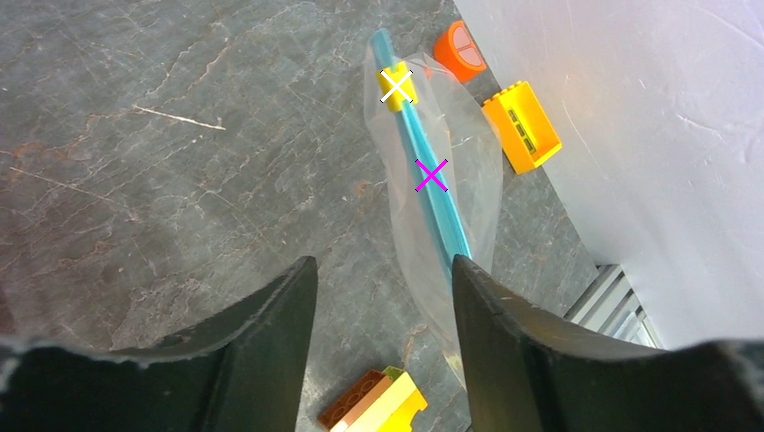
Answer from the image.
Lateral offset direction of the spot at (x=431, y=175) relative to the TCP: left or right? From what I can see, right.
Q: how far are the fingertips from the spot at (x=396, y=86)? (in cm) Around 6.7 cm to the spot at (x=396, y=86).
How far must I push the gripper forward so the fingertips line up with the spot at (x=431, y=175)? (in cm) Around 2.6 cm to go.
